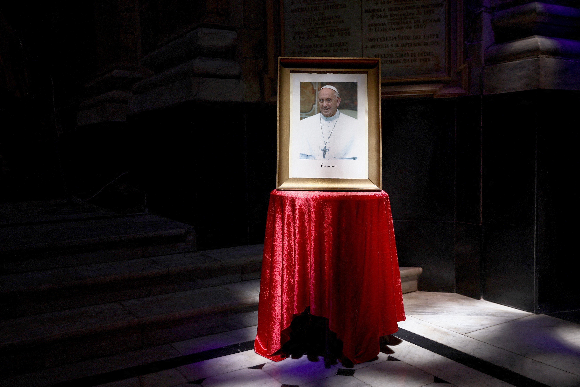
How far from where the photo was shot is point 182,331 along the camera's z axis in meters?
3.10

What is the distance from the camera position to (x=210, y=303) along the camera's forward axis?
3.22 meters

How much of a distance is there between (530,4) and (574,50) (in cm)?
48

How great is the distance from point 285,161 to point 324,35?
1803 millimetres

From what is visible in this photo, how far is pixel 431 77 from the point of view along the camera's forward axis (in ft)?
12.6

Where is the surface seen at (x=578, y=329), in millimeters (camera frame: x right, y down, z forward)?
(1962, 925, 3146)

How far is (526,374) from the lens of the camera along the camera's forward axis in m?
2.51

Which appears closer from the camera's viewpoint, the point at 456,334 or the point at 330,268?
the point at 330,268

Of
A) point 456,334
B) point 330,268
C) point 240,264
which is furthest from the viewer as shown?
point 240,264

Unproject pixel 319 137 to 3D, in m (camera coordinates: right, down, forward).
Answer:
(0.17, -0.32, 2.64)

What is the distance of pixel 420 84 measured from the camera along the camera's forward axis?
3883mm

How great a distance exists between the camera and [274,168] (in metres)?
4.38

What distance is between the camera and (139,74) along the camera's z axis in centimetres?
609

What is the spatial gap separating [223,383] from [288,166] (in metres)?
1.23

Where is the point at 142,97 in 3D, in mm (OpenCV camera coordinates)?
(-1528, -990, 4797)

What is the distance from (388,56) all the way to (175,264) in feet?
8.04

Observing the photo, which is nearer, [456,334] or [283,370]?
[283,370]

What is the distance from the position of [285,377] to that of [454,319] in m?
1.48

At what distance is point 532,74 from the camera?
335cm

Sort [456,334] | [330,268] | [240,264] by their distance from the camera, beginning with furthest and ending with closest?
[240,264] → [456,334] → [330,268]

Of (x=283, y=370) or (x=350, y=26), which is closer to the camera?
(x=283, y=370)

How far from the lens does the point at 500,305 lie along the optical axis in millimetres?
3641

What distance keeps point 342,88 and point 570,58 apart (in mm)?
1953
